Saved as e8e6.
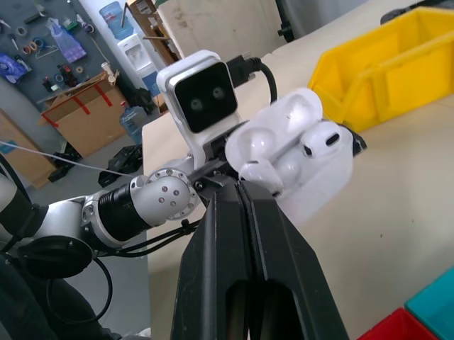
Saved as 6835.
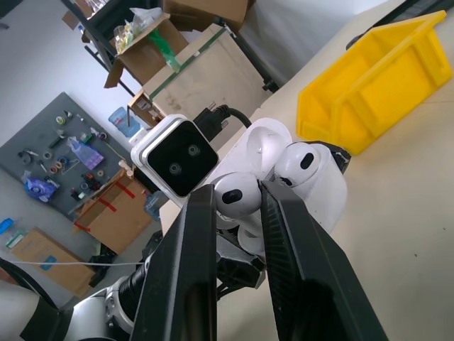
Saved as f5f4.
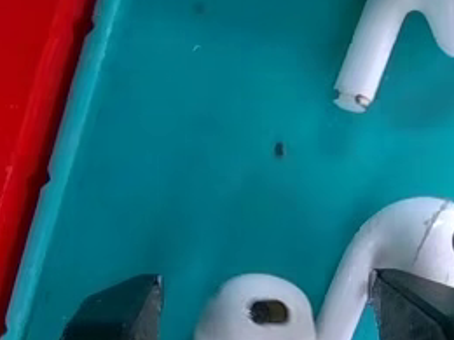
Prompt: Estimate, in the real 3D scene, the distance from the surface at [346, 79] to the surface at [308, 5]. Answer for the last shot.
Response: Roughly 0.5 in.

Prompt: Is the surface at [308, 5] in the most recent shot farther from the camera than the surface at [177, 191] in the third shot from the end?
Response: No.

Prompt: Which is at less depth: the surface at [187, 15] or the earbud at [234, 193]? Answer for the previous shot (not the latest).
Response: The earbud at [234, 193].

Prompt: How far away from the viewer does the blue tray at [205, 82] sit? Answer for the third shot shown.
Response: Roughly 4.4 in.

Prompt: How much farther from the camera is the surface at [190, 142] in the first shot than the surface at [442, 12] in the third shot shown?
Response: 4.0 in.

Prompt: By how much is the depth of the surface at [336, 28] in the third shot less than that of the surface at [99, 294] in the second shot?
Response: 7.8 in.

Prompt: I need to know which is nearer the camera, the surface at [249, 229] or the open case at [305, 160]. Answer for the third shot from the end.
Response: The surface at [249, 229].

